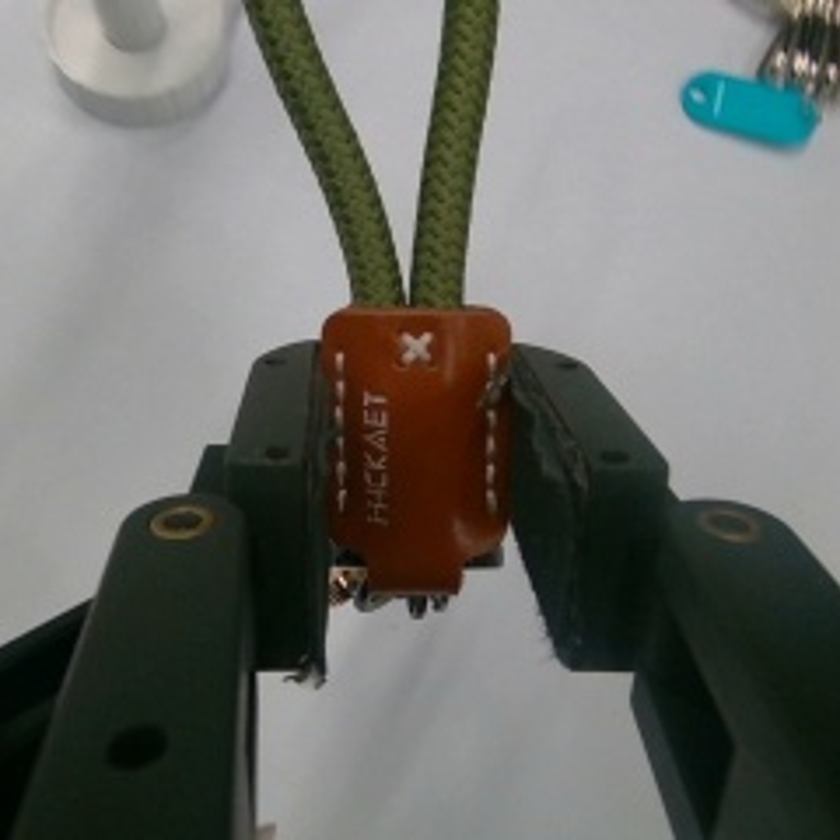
- In this picture, how far from the camera is the teal tag in cm?
= 26.8
- Along its longest axis, how long is the teal tag in cm?
= 4.7
